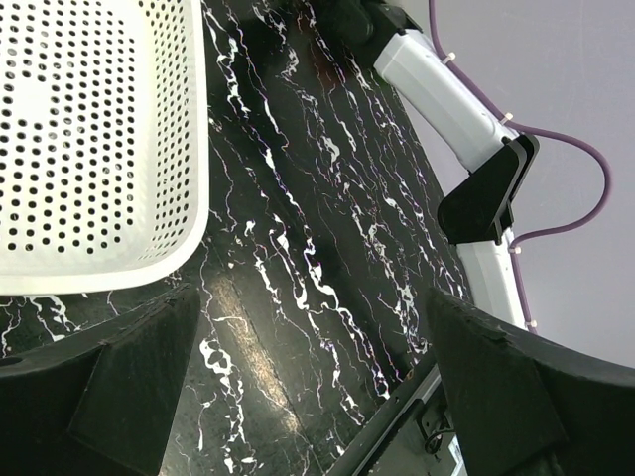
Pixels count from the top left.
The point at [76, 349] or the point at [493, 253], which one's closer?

the point at [76, 349]

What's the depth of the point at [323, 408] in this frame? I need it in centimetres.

45 cm

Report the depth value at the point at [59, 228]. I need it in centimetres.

32 cm

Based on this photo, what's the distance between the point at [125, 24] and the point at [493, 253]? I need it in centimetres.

48 cm

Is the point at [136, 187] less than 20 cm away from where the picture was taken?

nope

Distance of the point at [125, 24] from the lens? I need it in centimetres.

40 cm

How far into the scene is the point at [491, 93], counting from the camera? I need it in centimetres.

71 cm

